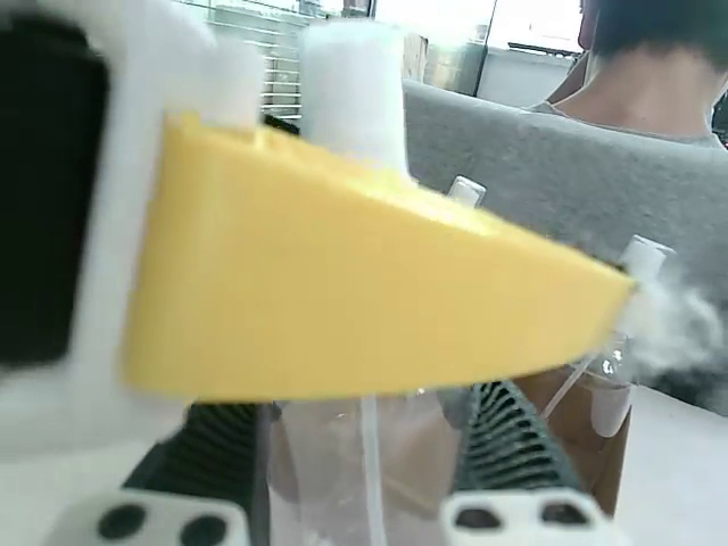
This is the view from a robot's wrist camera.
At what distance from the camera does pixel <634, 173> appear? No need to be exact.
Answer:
357 mm
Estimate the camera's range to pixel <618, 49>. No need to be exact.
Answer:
510 mm
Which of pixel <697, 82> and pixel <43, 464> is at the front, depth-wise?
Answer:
pixel <43, 464>
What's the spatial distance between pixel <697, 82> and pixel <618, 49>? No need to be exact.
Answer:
81 mm
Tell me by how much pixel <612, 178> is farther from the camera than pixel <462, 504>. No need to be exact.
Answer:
289 mm
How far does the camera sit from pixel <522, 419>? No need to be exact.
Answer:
94 mm
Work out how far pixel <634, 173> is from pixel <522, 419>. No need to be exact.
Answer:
319 mm
